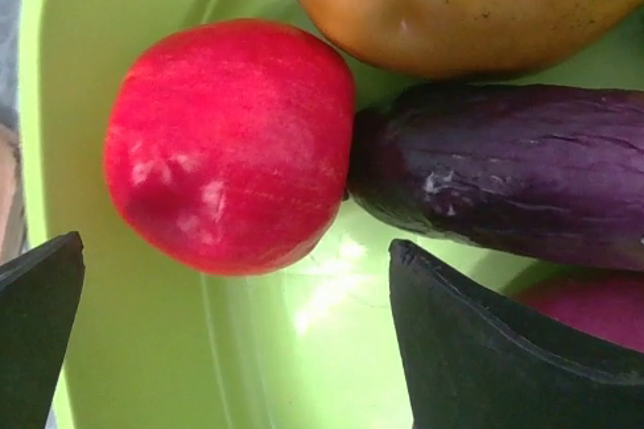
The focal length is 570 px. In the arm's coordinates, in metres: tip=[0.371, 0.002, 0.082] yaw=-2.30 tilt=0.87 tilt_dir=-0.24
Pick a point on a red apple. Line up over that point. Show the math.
Red apple: pixel (230, 123)
Spot straight below the gripper: (234, 248)
Gap right in the image ≈ 0.000 m
Gap up in the image ≈ 0.033 m
Image right, in the arm's axes = (cos(yaw), sin(yaw)) = (cos(-2.30), sin(-2.30)) = (-0.666, -0.746)
Image up, in the arm's axes = (-sin(yaw), cos(yaw)) = (0.746, -0.666)
Move = gap right × image right + gap up × image up = 0.000 × (-0.666, -0.746) + 0.033 × (0.746, -0.666) = (0.025, -0.022) m
New position = tip + move = (0.371, 0.002) + (0.025, -0.022) = (0.396, -0.020) m
Distance to move = √(0.025² + (-0.022)²) = 0.033 m
Already lined up (within 0.02 m)? 0.033 ≥ 0.02, so no
